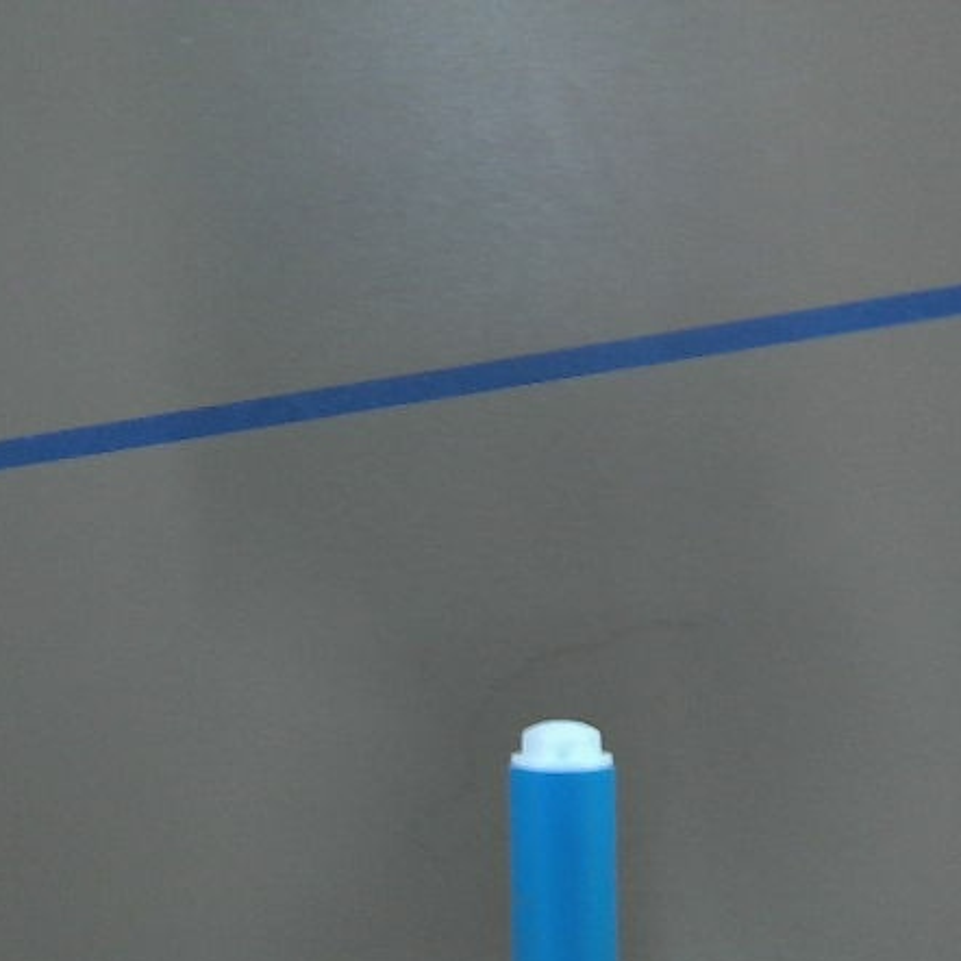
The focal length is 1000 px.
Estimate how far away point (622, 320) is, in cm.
33.9
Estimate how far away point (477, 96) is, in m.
0.353
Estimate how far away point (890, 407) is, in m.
0.330
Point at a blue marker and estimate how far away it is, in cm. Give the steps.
Position in the image: (559, 770)
Opposite edges: (512, 882), (614, 881)
Span in the image = sqrt((614 - 512)^2 + (882 - 881)^2) = 102 px
Real span ≈ 1.6 cm
Depth = focal length * real span / span in the image = 1000 * 1.6 / 102 = 15.7 cm
